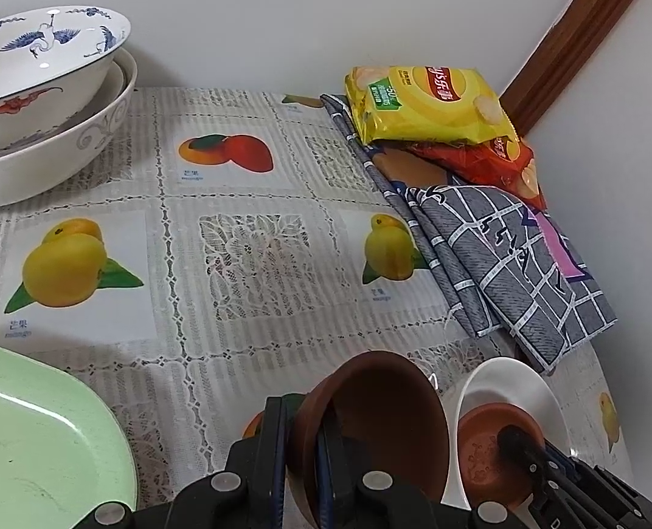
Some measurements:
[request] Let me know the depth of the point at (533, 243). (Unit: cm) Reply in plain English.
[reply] Maybe 37.0 cm.
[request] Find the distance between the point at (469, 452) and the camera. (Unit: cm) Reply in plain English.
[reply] About 19.9 cm.
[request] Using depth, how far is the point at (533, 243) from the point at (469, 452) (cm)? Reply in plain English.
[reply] About 26.2 cm.
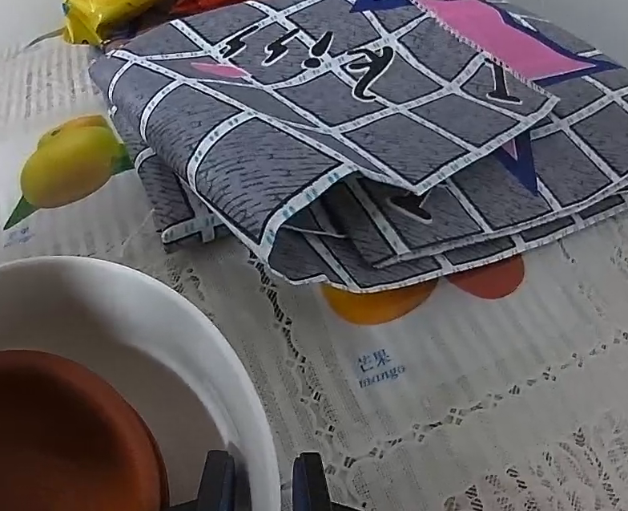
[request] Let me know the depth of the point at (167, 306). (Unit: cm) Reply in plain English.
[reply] Maybe 11.1 cm.
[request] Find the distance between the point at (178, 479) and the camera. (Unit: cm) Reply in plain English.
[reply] About 10.9 cm.
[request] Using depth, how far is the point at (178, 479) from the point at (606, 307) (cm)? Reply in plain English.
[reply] About 17.1 cm.
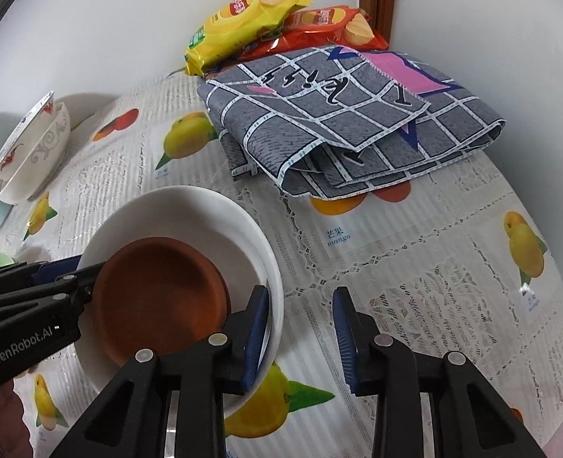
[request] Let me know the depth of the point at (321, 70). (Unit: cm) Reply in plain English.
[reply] Maybe 20.3 cm.
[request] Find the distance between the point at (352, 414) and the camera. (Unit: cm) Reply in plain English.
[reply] About 11.0 cm.
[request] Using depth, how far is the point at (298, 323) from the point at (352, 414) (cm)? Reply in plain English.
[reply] About 6.8 cm.
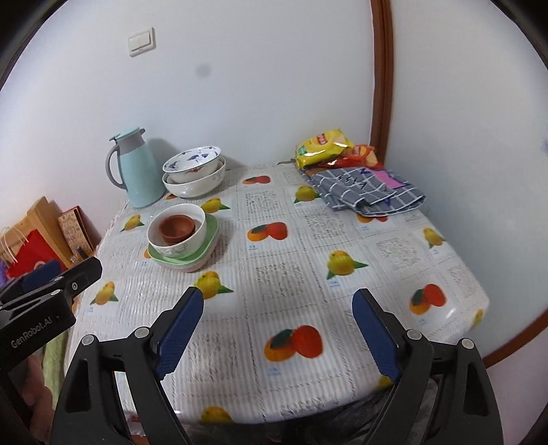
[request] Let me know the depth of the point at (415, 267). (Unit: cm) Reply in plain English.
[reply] Maybe 34.7 cm.
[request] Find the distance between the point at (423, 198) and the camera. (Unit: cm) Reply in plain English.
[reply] About 45.0 cm.
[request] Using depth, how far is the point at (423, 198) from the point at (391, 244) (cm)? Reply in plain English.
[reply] About 19.1 cm.
